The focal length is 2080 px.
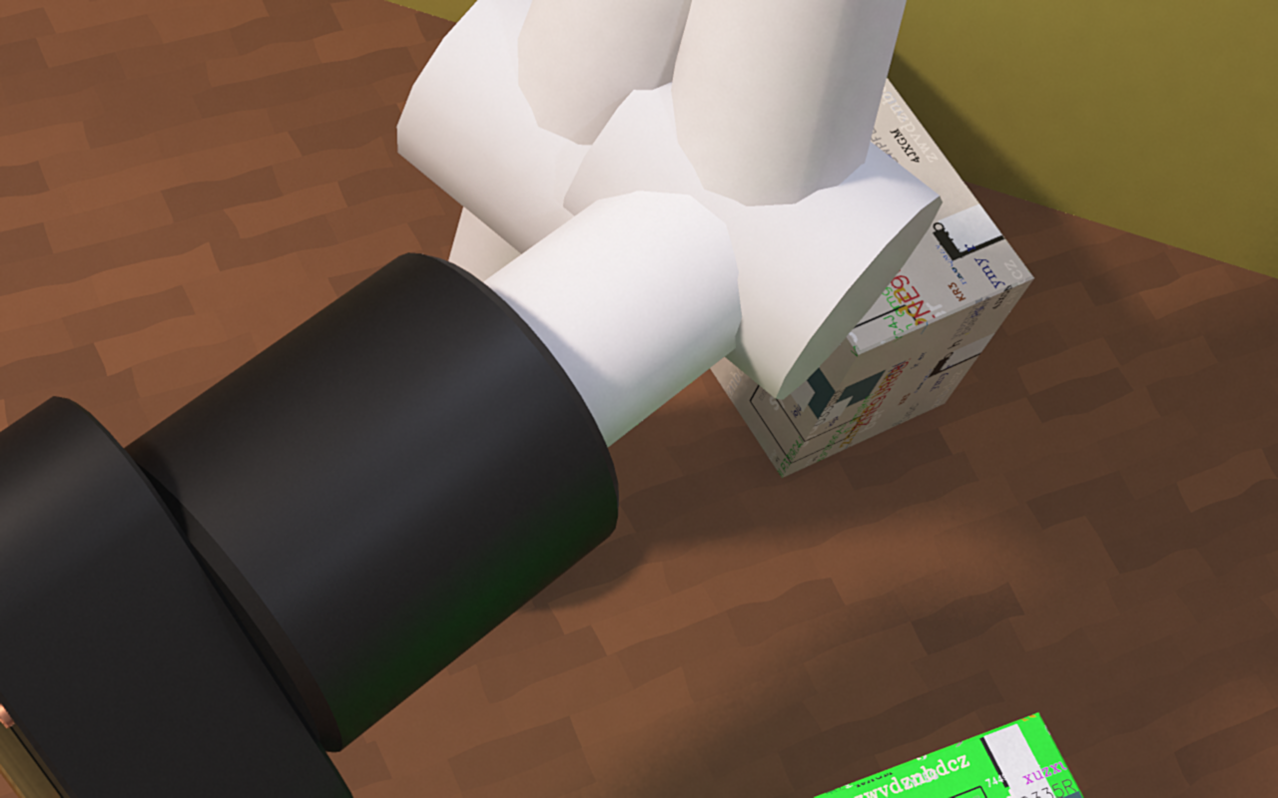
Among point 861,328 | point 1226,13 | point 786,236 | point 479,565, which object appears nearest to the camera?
point 479,565

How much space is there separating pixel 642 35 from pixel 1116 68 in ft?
1.009

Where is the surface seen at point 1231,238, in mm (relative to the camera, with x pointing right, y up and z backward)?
(213, 58, -750)

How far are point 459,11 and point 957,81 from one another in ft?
0.572

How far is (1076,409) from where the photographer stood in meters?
0.712

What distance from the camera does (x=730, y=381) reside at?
0.677 meters

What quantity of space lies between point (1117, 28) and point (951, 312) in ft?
0.412

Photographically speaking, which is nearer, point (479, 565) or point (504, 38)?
point (479, 565)

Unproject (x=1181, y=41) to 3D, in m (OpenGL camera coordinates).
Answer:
(0.176, 0.116, -0.674)

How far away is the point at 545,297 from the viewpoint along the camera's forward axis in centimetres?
42.3

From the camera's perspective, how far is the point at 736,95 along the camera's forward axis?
41.8 centimetres

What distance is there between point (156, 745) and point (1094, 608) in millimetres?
375

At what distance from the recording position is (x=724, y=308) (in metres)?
0.437

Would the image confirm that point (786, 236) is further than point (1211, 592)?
No

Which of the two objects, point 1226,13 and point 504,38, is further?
point 1226,13

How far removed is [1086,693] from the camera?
65.8 cm

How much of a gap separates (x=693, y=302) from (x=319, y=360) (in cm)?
8.0

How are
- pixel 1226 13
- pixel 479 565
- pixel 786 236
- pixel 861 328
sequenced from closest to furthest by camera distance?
pixel 479 565
pixel 786 236
pixel 861 328
pixel 1226 13

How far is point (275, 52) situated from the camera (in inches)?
27.93

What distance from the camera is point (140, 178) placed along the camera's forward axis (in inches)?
26.46

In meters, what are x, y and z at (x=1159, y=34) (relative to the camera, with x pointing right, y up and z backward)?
(0.168, 0.118, -0.673)

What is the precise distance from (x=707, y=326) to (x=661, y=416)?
0.780 ft

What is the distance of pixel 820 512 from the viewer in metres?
0.668
